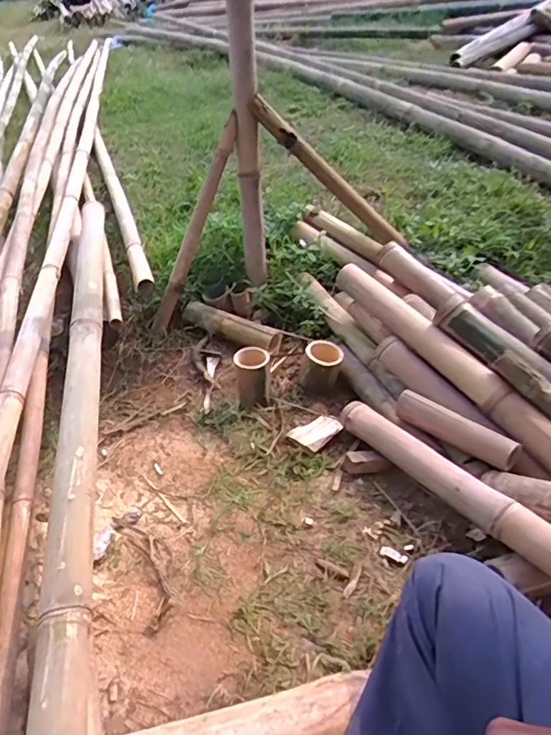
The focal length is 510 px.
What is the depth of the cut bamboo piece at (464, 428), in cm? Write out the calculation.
Endpoints: (396, 401), (516, 460)
True size ≈ 25.0 cm
Size in pixels = √((516 − 396)² + (460 − 401)²) = 134 px
Depth = focal length × true size / size in pixels = 510 × 25.0 / 134 = 95.1 cm
